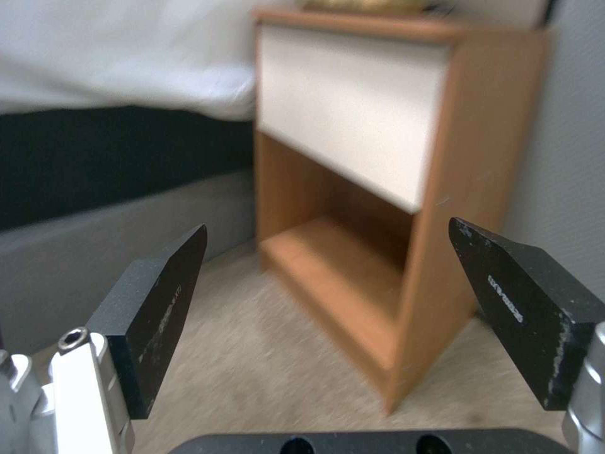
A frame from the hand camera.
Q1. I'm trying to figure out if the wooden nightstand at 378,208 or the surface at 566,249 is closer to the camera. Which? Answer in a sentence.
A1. Measured from the camera, the closer of the wooden nightstand at 378,208 and the surface at 566,249 is the surface at 566,249.

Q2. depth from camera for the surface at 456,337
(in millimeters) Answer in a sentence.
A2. The distance from the camera to the surface at 456,337 is 663 mm.

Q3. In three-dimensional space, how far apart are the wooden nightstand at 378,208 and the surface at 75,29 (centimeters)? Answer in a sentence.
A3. The actual distance between the wooden nightstand at 378,208 and the surface at 75,29 is close to 68.2 cm.

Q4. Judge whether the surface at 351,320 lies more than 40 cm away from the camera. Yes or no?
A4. yes

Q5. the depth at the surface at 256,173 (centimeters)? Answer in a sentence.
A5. In this image, the depth of the surface at 256,173 is roughly 75.5 cm.

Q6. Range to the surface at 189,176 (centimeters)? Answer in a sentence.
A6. In camera coordinates, the surface at 189,176 has a depth of 65.0 cm.

